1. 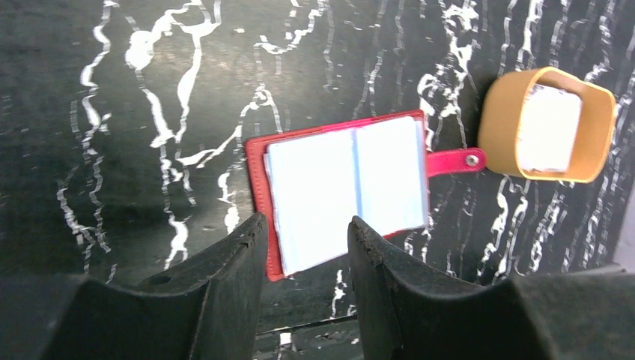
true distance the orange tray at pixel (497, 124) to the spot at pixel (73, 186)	33 centimetres
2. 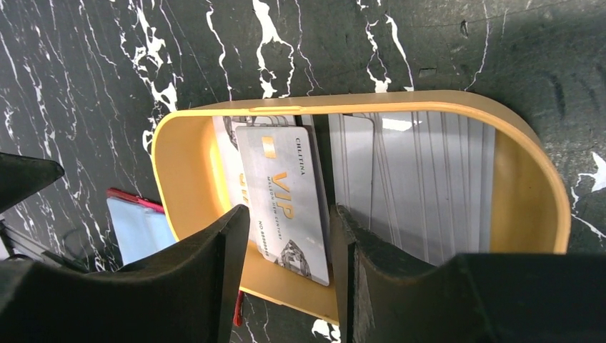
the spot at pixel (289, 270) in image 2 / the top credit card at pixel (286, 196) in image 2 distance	5 centimetres
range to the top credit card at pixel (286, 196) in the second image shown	16 centimetres
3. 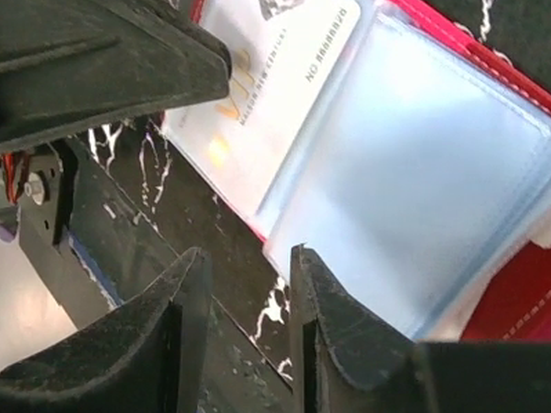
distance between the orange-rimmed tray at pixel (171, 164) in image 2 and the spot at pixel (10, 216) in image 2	62 centimetres
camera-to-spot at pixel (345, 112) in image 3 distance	17 centimetres
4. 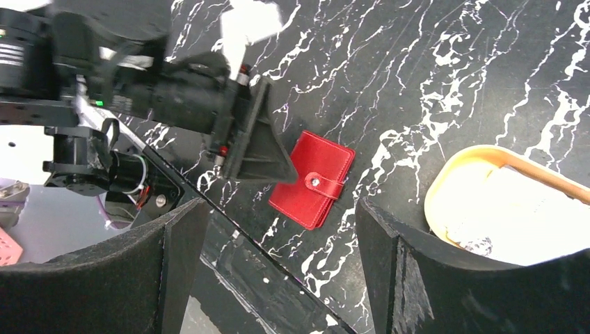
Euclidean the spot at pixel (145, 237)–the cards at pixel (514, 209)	32 centimetres
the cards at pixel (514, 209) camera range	28 centimetres
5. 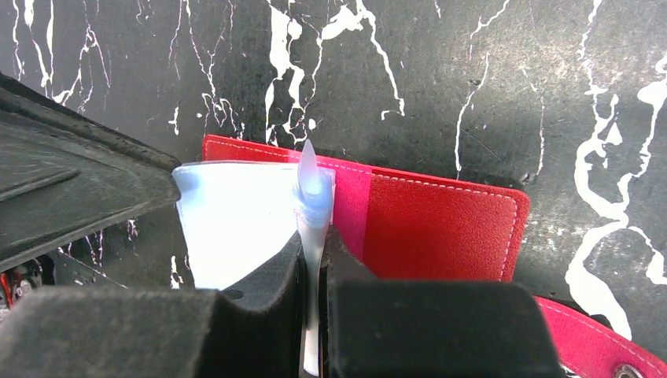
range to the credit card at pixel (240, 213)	16 centimetres
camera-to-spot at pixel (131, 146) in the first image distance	18 centimetres
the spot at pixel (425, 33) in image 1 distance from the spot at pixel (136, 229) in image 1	26 centimetres
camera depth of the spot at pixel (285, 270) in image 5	9 centimetres
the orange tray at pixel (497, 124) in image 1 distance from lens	29 centimetres
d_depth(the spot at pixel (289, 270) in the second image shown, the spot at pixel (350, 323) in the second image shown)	10 centimetres
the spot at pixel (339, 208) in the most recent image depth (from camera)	15 centimetres
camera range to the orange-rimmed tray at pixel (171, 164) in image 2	19 centimetres
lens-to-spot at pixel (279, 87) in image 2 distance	17 centimetres
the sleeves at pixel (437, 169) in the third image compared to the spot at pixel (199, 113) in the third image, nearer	the sleeves at pixel (437, 169) in the third image
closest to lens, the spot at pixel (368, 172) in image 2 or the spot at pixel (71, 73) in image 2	the spot at pixel (368, 172) in image 2
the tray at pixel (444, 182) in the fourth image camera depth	30 centimetres
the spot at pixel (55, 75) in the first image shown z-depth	16 centimetres
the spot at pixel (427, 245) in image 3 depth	17 centimetres
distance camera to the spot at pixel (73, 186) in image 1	17 centimetres
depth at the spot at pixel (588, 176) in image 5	12 centimetres
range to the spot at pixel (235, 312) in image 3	25 centimetres
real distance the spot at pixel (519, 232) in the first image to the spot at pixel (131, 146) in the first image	43 centimetres
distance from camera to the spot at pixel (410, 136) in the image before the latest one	35 centimetres
